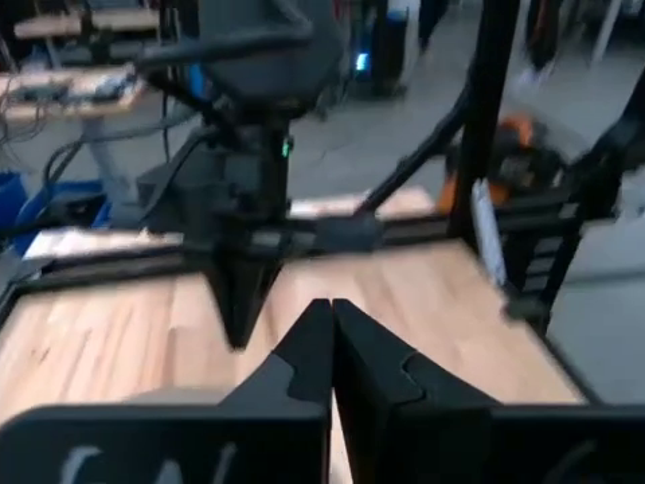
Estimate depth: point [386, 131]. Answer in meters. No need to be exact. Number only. 3.50
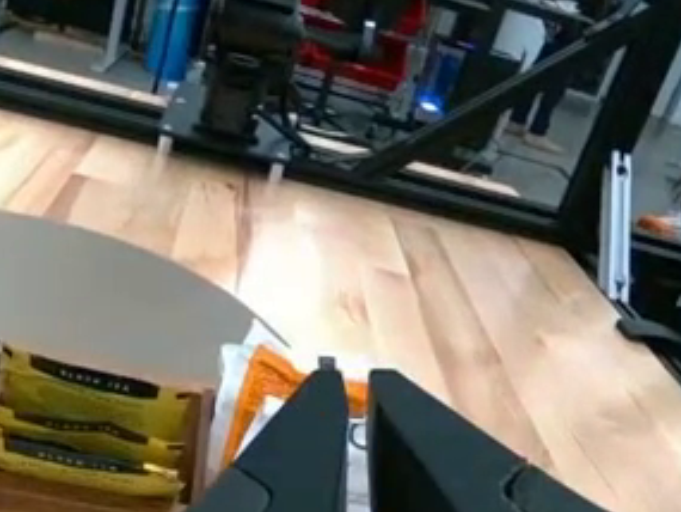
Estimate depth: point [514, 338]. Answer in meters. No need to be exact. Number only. 0.57
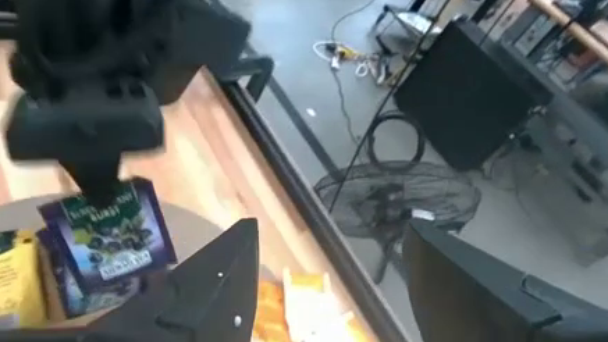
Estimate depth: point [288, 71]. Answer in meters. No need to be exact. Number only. 2.40
